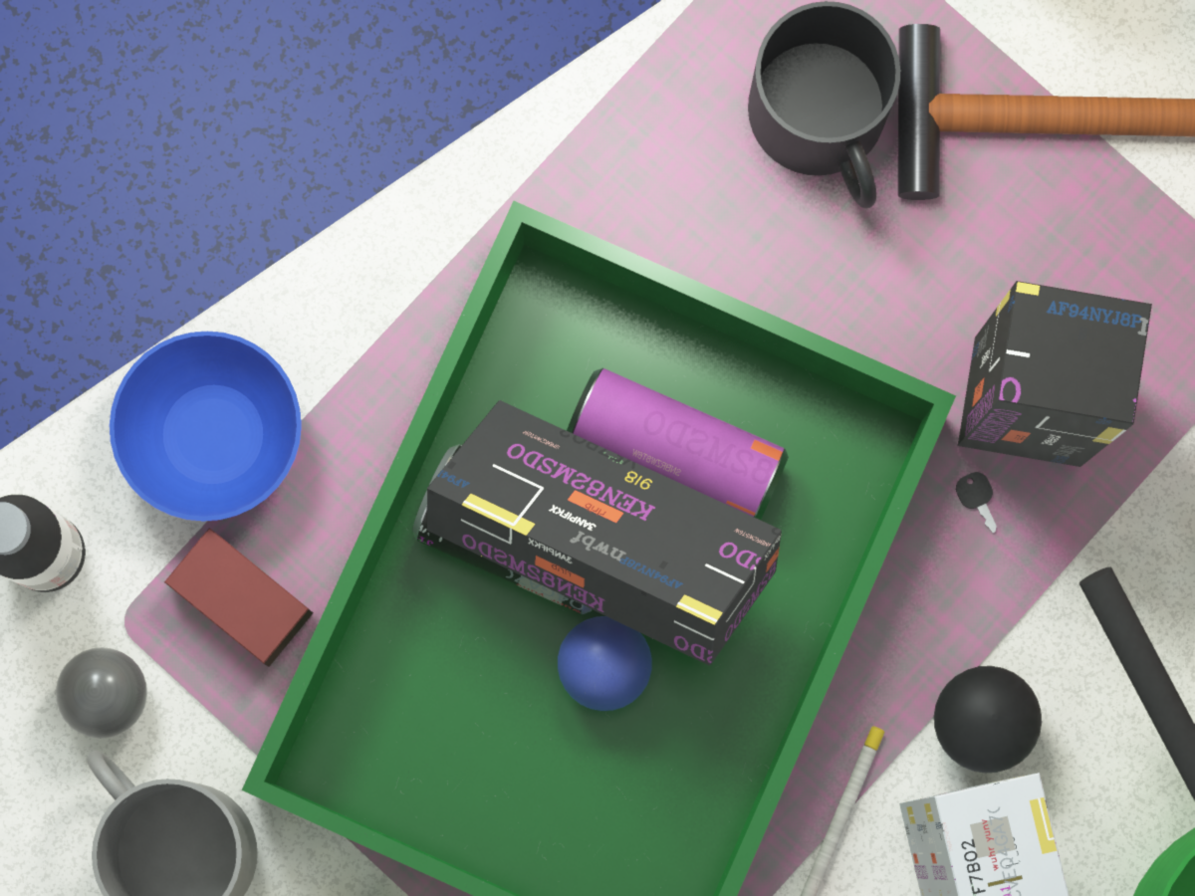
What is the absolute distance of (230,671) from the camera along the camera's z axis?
1979mm

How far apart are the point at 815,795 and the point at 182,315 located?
992 mm

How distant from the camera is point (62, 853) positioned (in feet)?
6.449

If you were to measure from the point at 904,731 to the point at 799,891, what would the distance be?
121 mm

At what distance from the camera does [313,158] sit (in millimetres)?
2775

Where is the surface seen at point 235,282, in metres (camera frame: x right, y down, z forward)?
(-0.320, -0.146, 2.760)

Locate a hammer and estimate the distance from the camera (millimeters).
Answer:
(1004,113), 2002 millimeters

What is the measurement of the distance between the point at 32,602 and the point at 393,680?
23.6cm

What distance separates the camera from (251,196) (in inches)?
109.07

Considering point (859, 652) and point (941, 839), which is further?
point (859, 652)

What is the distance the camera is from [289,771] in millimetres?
1968

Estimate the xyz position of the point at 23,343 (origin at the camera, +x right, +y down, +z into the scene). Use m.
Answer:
(-0.506, -0.092, 2.752)

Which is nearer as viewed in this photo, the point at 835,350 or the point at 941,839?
the point at 941,839

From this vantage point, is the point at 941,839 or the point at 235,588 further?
the point at 235,588

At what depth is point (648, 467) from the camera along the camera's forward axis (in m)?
1.951

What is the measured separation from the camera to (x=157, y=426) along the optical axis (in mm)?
1992

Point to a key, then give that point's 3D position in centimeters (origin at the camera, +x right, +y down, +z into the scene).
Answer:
(977, 496), at (24.2, 3.1, 199.2)

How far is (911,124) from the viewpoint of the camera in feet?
6.567

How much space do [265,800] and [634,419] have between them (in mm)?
327
